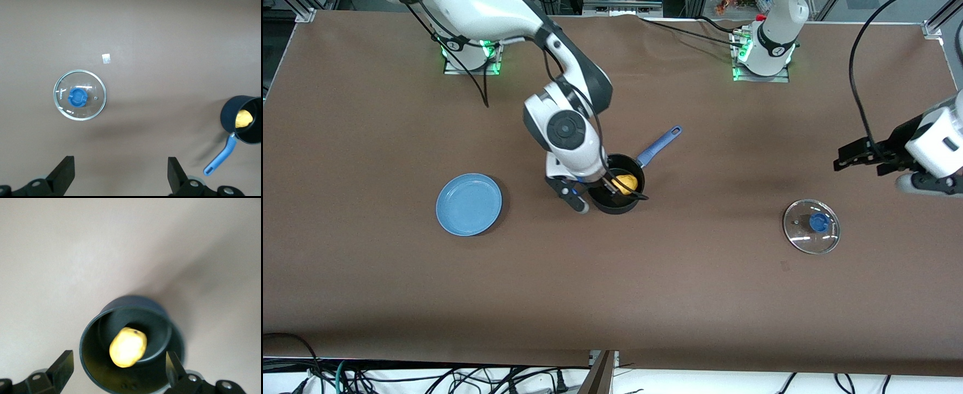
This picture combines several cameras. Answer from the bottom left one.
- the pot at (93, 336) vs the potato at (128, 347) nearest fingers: The potato.
